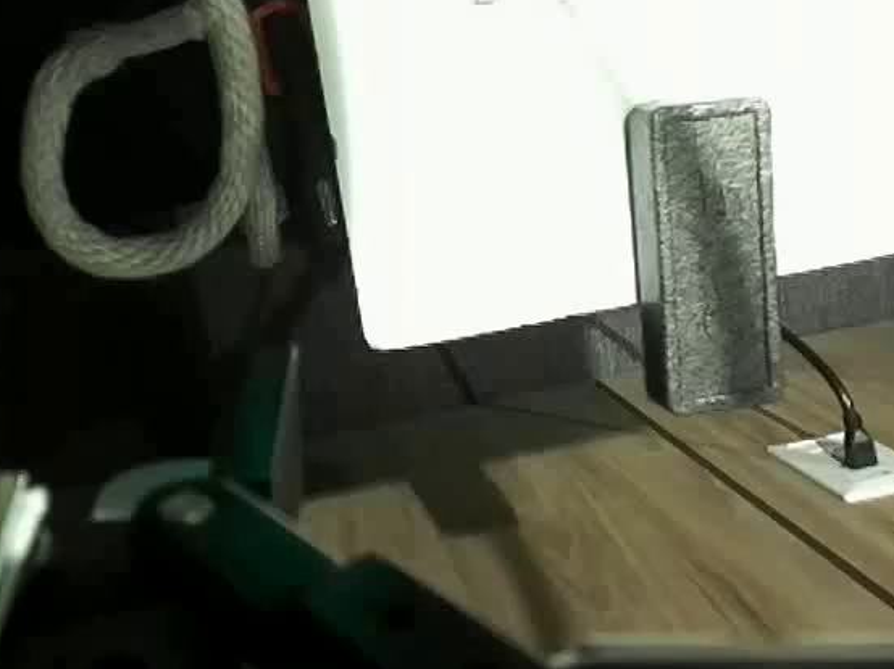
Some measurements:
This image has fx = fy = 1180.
### Quick check: width of the dark grey oblong block?
57mm

### How far does the white plate lie from the point of view of this shot?
484mm

### Can you measure the white plate at [494, 215] to the dark grey oblong block at [704, 247]?
87mm

### i need the depth for the dark grey oblong block
486mm

### I want to know how far the wall socket is from the camera.
995mm

### Give me a length estimate for the dark grey oblong block.
127mm

